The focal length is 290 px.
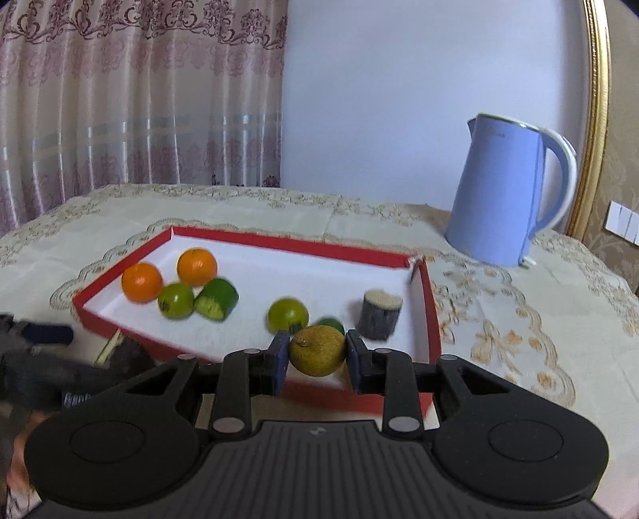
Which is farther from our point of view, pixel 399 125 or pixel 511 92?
pixel 399 125

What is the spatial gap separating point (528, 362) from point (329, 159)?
3.725ft

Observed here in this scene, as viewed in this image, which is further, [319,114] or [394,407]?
[319,114]

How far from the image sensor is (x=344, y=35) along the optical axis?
937mm

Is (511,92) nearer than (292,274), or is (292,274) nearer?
(292,274)

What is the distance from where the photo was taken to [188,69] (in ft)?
2.703

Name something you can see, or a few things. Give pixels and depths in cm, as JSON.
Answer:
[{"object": "small brown-yellow fruit", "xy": [318, 350], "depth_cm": 11.9}]

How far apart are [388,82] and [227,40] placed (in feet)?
2.261

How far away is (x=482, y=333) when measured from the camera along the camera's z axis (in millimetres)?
267

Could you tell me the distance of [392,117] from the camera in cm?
99.4

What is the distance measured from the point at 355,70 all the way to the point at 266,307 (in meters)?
1.084

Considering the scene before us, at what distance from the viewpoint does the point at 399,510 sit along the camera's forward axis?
3.3 cm

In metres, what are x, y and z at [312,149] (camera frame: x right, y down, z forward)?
(-0.020, -0.506, 1.239)

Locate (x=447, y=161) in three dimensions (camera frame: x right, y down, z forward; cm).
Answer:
(46.7, -37.4, 95.4)

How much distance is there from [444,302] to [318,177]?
41.88 inches

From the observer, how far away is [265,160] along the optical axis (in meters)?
1.346

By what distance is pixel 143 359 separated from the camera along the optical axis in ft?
0.607

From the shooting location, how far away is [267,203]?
56.3cm
